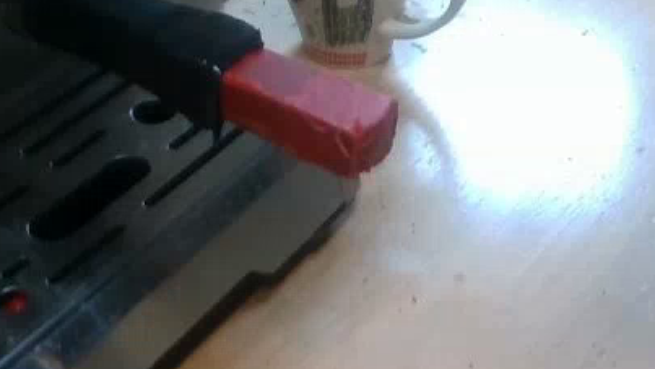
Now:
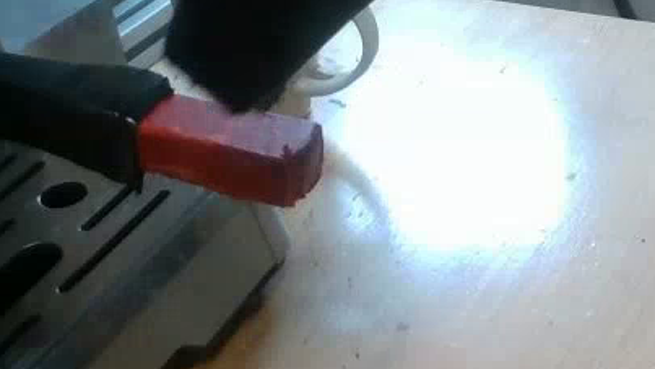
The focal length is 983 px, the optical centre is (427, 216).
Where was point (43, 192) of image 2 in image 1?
[135, 106]
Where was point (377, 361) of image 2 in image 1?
[433, 308]
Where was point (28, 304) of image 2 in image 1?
[115, 214]
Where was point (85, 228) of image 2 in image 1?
[172, 146]
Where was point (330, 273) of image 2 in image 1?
[396, 217]
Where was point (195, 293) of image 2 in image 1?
[269, 222]
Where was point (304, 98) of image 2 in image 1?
[388, 40]
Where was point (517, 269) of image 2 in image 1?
[577, 235]
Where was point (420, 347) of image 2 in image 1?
[475, 299]
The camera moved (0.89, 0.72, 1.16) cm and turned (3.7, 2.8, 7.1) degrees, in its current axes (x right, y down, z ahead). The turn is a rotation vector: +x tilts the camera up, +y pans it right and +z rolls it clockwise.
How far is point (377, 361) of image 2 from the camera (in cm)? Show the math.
Same point in image 1: (433, 308)
Lens distortion: small
With the camera's turn undone = (433, 308) rotated by (-3.7, -2.8, -7.1) degrees = (400, 374)
Parallax in x = 400 - 377 = 23 px
Pixels from centre = 400 - 427 = -27 px
Depth = (focal length × move right - pixels from centre × move ahead) / parallax = (983 × 0.89 - (-27) × 1.16) / 23 = (874.87 - (-31.32)) / 23 = 906.19 / 23 = 39.4 cm
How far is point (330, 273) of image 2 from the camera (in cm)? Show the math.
Same point in image 1: (396, 217)
Lens distortion: small
With the camera's turn undone = (396, 217) rotated by (-3.7, -2.8, -7.1) degrees = (352, 287)
Parallax in x = 352 - 330 = 22 px
Pixels from centre = 352 - 427 = -75 px
Depth = (focal length × move right - pixels from centre × move ahead) / parallax = (983 × 0.89 - (-75) × 1.16) / 22 = (874.87 - (-87)) / 22 = 961.87 / 22 = 43.7 cm
